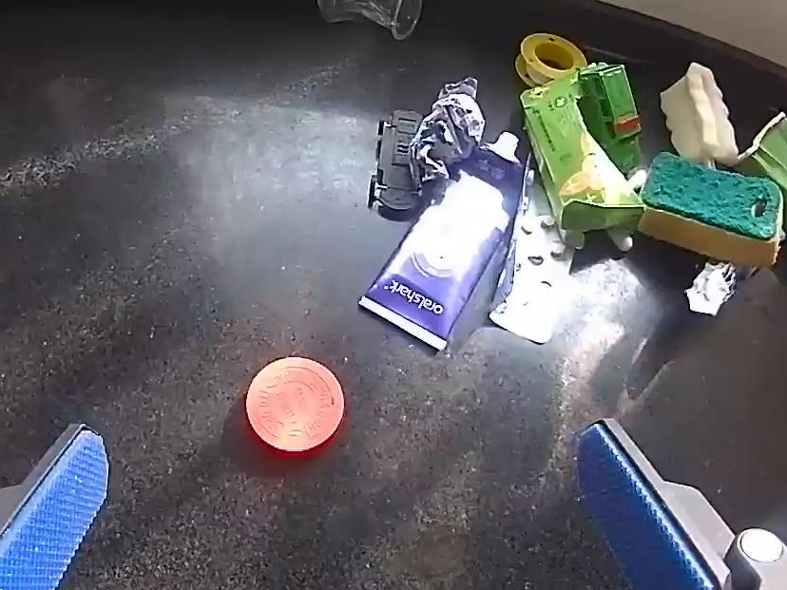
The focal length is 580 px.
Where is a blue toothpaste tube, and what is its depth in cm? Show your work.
Location: (426, 283)
Endpoints: (422, 213), (493, 253)
Span in pixels = √((493 - 422)² + (253 - 213)²) = 81 px
True span ≈ 5.0 cm
Distance = focal length × true span / span in pixels = 580 × 5.0 / 81 = 35.8 cm
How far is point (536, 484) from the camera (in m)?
0.286
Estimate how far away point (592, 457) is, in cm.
10.7
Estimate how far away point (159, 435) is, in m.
0.296
